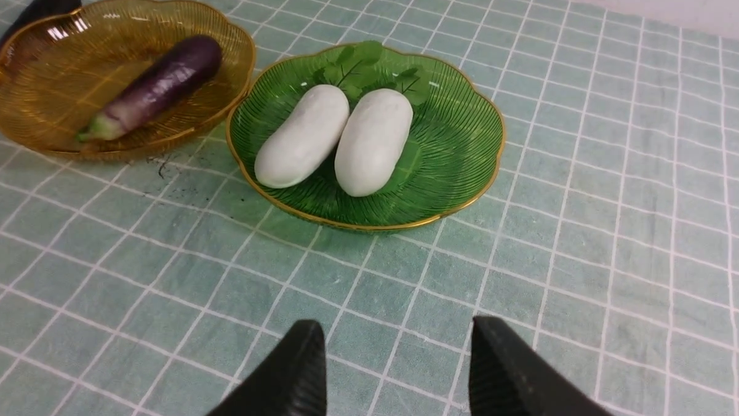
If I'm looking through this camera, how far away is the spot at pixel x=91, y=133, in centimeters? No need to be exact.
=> 51 cm.
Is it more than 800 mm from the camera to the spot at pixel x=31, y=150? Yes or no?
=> No.
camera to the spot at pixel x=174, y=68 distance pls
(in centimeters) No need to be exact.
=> 54 cm.
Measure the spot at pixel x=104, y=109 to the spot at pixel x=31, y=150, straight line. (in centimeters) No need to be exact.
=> 9 cm.
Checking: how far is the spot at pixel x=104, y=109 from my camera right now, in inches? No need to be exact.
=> 20 in.
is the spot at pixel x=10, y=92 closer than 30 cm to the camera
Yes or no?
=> No.
